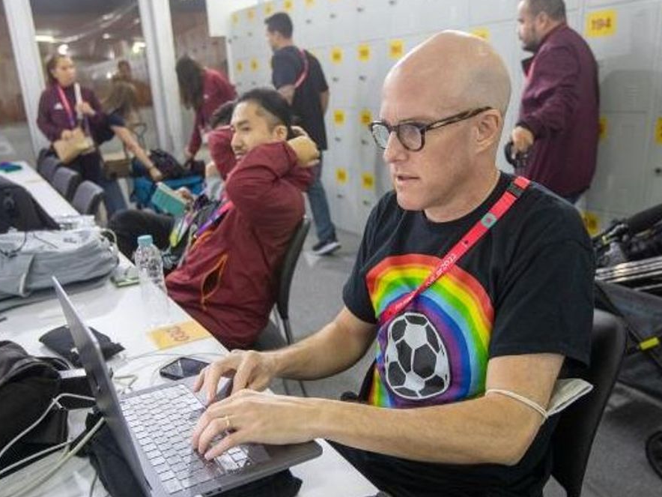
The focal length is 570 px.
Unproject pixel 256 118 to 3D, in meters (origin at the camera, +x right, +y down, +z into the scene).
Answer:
(-0.25, -0.45, 1.96)

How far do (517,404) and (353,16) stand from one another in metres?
3.97

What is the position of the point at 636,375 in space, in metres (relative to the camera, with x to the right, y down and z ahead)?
(1.07, 0.45, 1.95)

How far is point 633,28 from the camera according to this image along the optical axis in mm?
2590

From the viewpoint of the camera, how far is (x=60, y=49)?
17.2ft

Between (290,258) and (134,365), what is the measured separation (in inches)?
27.4

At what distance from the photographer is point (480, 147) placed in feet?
3.33

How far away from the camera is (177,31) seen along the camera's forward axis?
5.76 meters

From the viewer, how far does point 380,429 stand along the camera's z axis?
85 centimetres

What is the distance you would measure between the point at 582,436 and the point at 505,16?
2742 mm

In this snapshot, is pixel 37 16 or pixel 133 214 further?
pixel 37 16

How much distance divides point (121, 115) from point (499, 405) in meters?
5.05

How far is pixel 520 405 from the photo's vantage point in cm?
86

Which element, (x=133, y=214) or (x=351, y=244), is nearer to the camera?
(x=133, y=214)

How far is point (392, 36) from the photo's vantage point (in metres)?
3.99

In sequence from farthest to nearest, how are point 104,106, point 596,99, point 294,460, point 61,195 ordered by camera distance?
point 104,106, point 61,195, point 596,99, point 294,460

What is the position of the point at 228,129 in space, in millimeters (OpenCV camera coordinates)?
(-417, -488, 2335)

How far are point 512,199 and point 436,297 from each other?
9.0 inches

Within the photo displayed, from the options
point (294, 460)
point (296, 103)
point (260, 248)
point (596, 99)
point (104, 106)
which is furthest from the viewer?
point (104, 106)

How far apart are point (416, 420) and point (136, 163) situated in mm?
4374

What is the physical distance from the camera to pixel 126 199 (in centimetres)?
554

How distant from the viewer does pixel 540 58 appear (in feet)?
8.50

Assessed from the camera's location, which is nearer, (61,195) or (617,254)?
(617,254)
